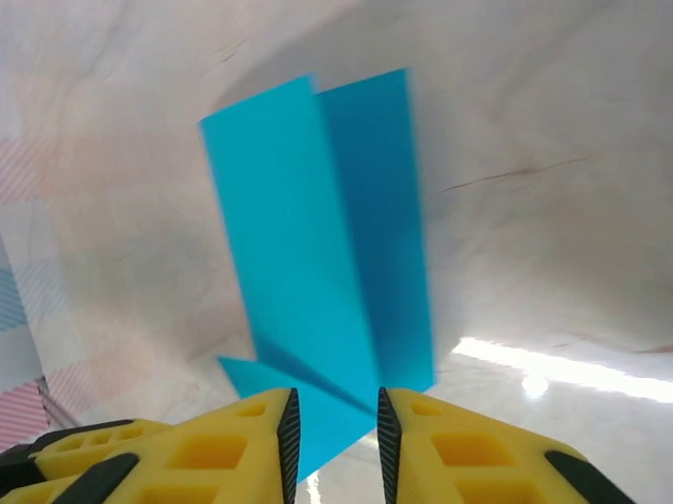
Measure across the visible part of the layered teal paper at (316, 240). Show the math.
Physical span ≈ 15.9 cm
Endpoints: (303, 78), (334, 456)
Span in pixels = √((334 - 303)² + (456 - 78)²) = 379 px
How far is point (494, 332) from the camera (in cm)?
12.5
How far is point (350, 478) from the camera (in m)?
0.189
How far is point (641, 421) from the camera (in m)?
0.106
